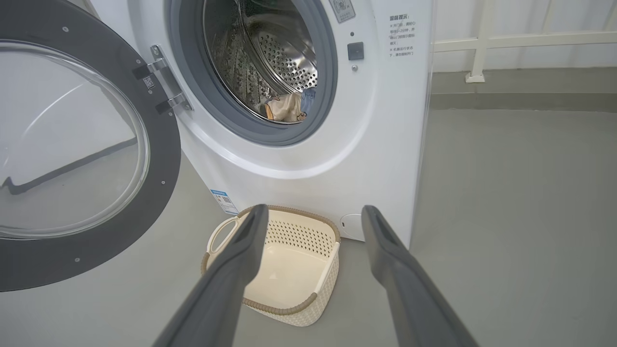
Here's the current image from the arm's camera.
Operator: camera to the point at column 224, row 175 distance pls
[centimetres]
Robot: ~65.7 cm
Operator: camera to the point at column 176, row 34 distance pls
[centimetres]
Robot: ~43.2 cm
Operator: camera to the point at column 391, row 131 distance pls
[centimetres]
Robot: ~37.7 cm
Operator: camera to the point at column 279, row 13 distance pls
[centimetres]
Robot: ~66.8 cm
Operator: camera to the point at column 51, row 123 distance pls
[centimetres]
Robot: ~37.5 cm
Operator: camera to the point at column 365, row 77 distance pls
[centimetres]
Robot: ~35.4 cm
